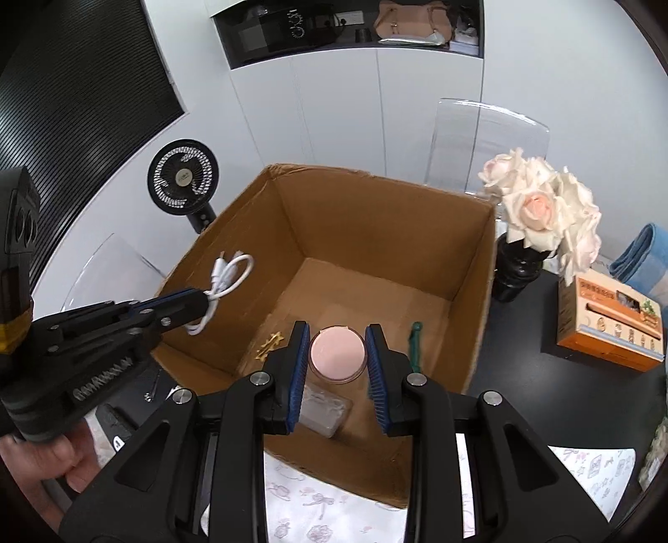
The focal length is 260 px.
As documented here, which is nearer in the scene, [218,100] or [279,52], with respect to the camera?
[279,52]

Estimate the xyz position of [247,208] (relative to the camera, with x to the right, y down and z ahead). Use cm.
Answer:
(-11.5, -7.4, 32.1)

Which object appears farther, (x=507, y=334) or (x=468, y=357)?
(x=507, y=334)

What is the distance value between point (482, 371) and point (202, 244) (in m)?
0.428

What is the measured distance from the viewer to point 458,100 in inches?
26.37

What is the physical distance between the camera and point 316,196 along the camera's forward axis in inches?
13.27

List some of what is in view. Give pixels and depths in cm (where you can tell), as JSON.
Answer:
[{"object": "pink lid", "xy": [337, 350], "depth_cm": 9.1}, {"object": "clear flat packet", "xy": [323, 411]}]

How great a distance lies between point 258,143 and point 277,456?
5.488ft

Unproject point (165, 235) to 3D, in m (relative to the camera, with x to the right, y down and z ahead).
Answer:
(-0.897, -0.152, 1.141)

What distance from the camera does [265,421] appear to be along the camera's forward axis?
6.6cm

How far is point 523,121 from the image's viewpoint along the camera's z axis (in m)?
0.609

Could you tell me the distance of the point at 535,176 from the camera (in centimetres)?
22.6

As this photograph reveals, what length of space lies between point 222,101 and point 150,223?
2.555ft

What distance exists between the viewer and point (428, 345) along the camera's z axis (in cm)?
35.7

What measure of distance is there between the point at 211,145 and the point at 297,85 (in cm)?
57.8

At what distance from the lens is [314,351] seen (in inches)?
3.60

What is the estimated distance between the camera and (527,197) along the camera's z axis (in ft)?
0.740

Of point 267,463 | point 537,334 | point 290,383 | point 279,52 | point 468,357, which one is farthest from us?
point 279,52
